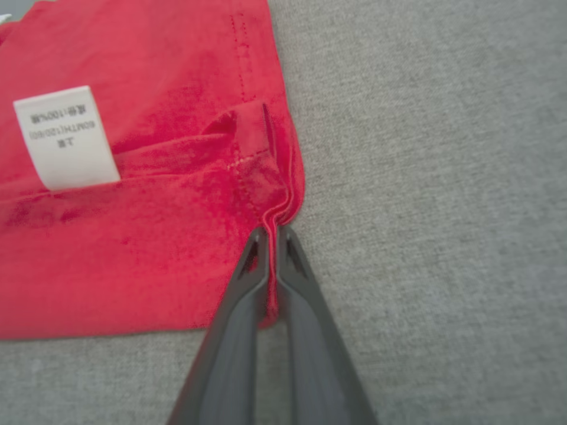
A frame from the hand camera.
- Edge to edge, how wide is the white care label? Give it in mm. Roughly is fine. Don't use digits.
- Twenty-six millimetres.
